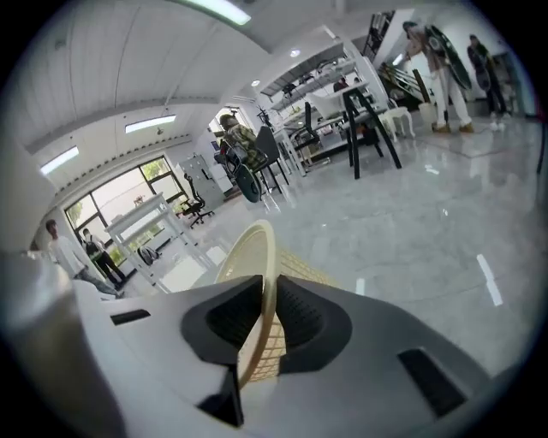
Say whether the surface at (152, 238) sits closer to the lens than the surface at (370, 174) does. no
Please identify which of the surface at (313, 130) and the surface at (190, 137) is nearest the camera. the surface at (313, 130)
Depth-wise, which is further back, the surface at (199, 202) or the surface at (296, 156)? the surface at (199, 202)
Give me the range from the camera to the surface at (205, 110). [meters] 3.10 m
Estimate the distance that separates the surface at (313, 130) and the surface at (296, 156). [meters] 0.91 m
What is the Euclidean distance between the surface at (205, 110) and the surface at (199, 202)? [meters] 2.94 m
